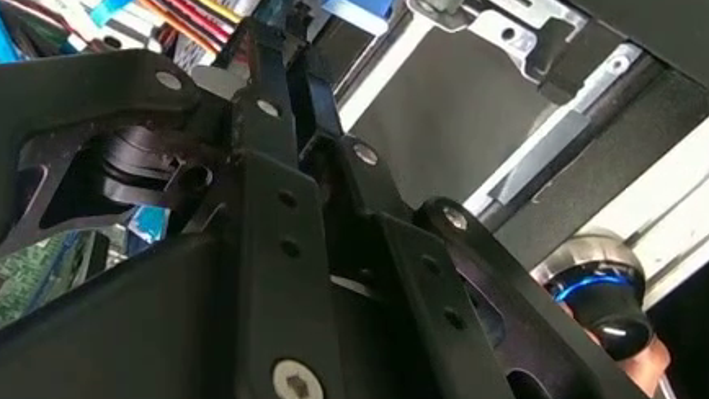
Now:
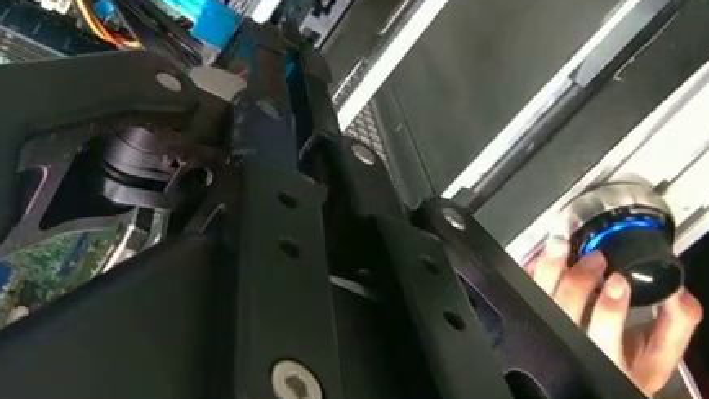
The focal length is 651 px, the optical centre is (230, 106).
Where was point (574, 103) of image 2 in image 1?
[494, 222]
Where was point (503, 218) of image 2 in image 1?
hidden
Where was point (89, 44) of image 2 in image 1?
hidden
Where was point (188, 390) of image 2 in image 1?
on the gripper
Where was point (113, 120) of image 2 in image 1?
on the gripper
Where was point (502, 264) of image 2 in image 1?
on the gripper
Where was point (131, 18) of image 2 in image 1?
hidden
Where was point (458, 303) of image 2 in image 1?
on the gripper
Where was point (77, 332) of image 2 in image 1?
on the gripper
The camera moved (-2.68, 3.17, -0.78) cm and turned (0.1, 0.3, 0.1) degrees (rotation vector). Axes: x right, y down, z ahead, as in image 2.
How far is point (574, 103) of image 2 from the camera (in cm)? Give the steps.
In image 1: (494, 222)
Lens distortion: small
Without the rotation = (494, 222) rotated by (-0.1, -0.3, -0.1) degrees = (490, 222)
Disparity in y = 222 - 103 = 119 px
Pixels from centre = 222 - 106 = 116 px
Depth = (focal length * move down - pixels from centre * move ahead) / disparity = (651 * 3.17 - 116 * (-0.78)) / 119 = (2063.67 - (-90.48)) / 119 = 2154.15 / 119 = 18.1 cm
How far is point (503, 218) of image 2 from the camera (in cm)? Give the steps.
In image 1: hidden, so can't triangulate
Depth by eye ~ 19.9 cm
